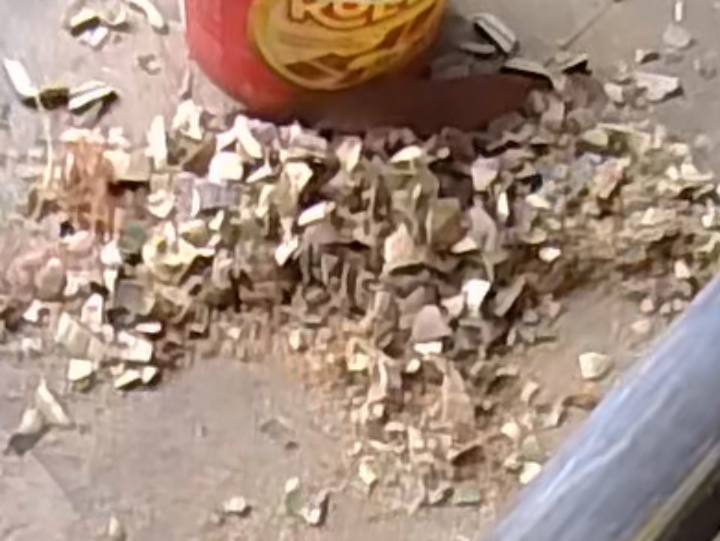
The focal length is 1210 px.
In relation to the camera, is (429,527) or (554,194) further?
(554,194)

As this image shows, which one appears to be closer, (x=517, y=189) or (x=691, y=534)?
(x=691, y=534)

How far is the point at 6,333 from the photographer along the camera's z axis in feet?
1.86

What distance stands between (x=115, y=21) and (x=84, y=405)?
0.715ft

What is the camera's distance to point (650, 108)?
2.135ft

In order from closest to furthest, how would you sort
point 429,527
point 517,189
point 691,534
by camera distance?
1. point 691,534
2. point 429,527
3. point 517,189

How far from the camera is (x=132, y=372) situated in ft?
1.84

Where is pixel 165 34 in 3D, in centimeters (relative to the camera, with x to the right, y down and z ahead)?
(-10.5, -12.7, 64.9)

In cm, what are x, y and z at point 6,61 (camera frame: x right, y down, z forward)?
(-18.5, -10.9, 63.1)

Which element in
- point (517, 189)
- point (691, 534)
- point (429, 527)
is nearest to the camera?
point (691, 534)

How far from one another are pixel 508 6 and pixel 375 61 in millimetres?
117

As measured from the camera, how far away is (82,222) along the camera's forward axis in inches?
23.02

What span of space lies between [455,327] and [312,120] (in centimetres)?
13.4

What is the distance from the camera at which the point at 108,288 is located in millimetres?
572

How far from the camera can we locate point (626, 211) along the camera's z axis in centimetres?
60.2

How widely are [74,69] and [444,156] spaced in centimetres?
20.1

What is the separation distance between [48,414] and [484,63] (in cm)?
29.3

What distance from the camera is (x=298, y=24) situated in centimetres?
56.8

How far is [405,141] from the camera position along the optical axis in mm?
613

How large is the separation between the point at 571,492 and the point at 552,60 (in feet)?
0.95

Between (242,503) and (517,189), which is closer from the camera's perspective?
(242,503)

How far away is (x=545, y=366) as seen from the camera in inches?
22.92

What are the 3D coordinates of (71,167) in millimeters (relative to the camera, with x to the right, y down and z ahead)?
(-140, -50, 586)
